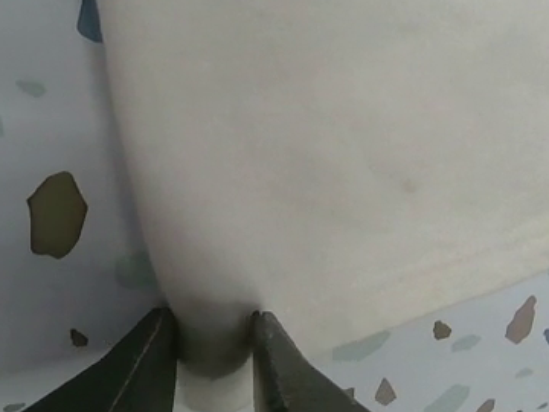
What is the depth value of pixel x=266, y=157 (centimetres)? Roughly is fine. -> It's about 13 centimetres away.
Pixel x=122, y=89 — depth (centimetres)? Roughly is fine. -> About 12 centimetres.
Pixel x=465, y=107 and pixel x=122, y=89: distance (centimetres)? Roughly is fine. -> My estimate is 8 centimetres.
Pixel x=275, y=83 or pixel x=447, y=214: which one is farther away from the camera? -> Pixel x=447, y=214 is the farther one.
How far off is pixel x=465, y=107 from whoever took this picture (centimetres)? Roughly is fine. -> Looks like 15 centimetres.
